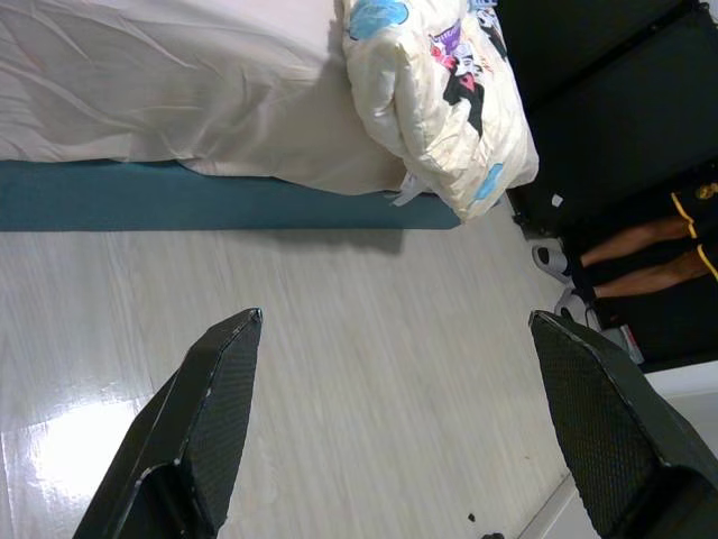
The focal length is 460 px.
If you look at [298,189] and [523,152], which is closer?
[298,189]

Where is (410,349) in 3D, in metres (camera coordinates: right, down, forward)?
(0.125, 0.221, 1.204)

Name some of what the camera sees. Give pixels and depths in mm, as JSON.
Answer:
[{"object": "pale wood floor", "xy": [336, 338], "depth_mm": 1045}, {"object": "duvet", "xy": [432, 83], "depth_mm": 623}]

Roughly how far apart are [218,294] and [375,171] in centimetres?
38.6

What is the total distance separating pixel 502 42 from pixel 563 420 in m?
1.250

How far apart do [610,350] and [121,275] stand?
814 millimetres

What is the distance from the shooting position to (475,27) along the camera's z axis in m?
1.014

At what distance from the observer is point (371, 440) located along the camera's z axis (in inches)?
39.74

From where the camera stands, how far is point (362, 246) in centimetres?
121.7

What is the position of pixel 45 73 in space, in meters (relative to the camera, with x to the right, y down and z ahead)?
(-0.311, -0.190, 0.428)

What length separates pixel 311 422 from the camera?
918 mm

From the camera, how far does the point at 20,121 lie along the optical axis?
47.2 centimetres

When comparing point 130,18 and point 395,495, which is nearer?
point 130,18

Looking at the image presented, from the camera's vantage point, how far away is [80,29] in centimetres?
39.9

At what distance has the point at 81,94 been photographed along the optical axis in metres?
0.466

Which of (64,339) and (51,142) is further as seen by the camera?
(64,339)

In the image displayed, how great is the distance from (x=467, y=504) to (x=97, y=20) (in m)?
1.236

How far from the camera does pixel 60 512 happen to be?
599 mm
